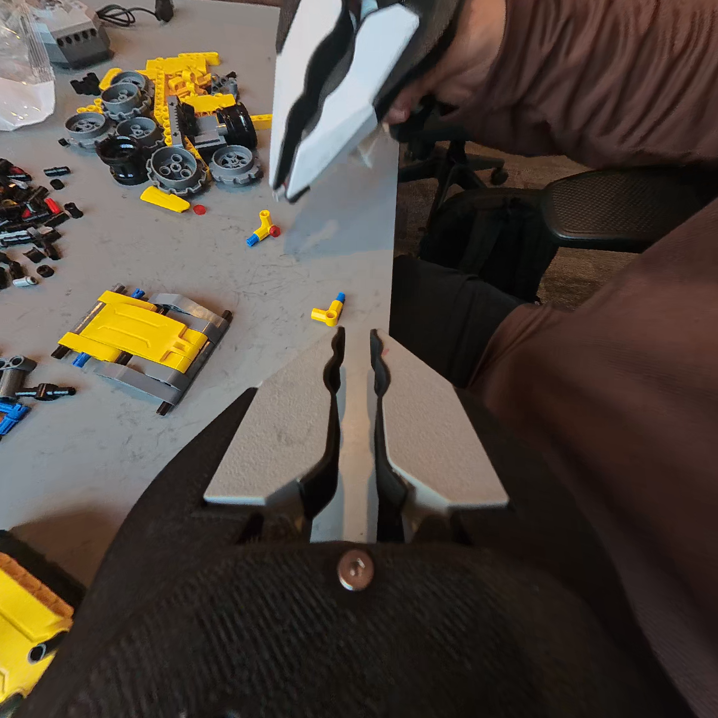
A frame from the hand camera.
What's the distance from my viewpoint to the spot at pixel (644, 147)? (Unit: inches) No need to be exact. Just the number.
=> 10
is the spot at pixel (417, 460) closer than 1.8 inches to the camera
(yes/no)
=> No
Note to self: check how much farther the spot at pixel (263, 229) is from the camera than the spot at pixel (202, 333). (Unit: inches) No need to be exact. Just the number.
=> 2
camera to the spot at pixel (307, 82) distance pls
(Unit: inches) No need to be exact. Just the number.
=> 6
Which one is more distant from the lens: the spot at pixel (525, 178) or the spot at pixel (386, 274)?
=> spot at pixel (525, 178)
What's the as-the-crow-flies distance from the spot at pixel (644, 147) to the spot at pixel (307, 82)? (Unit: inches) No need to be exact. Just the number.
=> 11
